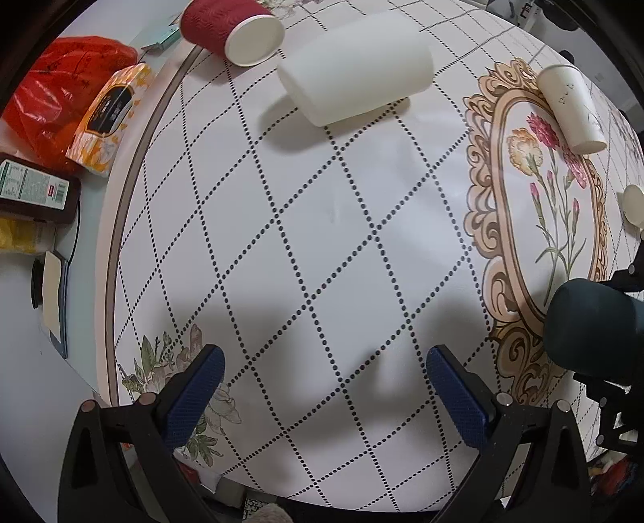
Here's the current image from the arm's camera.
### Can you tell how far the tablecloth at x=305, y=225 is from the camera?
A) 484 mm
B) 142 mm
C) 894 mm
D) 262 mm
D) 262 mm

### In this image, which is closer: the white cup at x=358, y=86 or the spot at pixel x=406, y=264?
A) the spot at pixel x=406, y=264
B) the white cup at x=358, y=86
B) the white cup at x=358, y=86

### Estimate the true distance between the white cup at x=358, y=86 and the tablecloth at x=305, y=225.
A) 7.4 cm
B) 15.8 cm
B) 15.8 cm

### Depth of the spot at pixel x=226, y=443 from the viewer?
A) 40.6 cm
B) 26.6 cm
B) 26.6 cm

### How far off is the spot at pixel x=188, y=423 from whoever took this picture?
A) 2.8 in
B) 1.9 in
A) 2.8 in

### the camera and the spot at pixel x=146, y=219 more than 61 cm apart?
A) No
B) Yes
A) No

